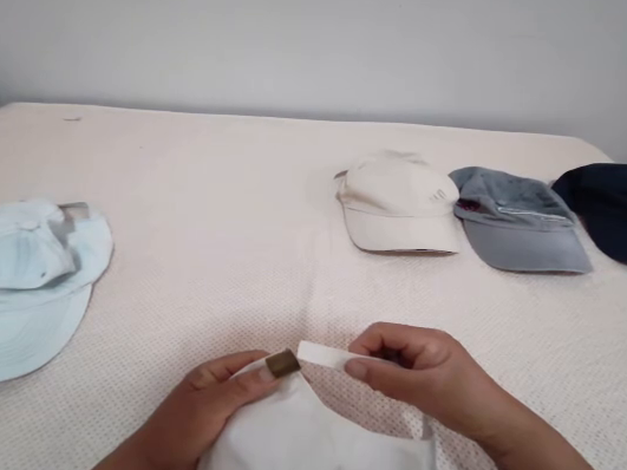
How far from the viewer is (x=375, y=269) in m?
0.477

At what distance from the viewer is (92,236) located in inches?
18.90

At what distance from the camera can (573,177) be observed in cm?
62.4

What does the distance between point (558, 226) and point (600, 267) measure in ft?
0.311

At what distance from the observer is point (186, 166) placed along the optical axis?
2.028 ft

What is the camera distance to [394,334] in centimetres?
26.2

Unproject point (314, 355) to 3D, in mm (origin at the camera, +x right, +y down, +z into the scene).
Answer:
(0, 110, 257)

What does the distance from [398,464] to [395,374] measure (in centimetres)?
7.0

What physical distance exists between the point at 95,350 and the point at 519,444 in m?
0.363

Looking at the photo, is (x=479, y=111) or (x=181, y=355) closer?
(x=181, y=355)

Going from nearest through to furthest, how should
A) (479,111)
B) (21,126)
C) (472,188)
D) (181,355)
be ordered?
(181,355), (472,188), (21,126), (479,111)

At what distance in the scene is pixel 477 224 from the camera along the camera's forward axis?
0.542 meters

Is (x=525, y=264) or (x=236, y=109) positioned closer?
(x=525, y=264)

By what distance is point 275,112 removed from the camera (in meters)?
0.800

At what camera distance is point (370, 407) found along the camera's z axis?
0.344 meters

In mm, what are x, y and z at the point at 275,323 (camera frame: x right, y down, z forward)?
(-41, 127, 402)

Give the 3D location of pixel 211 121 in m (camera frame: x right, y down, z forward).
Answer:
(-0.210, -0.312, 0.761)

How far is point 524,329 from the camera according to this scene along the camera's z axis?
0.425 meters

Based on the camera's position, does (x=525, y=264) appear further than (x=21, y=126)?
No

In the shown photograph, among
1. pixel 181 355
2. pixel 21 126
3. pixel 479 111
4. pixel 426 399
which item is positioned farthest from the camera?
pixel 479 111

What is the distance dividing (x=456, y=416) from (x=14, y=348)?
37.5 cm

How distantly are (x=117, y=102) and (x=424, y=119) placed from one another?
26.03 inches

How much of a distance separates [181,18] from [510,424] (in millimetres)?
872
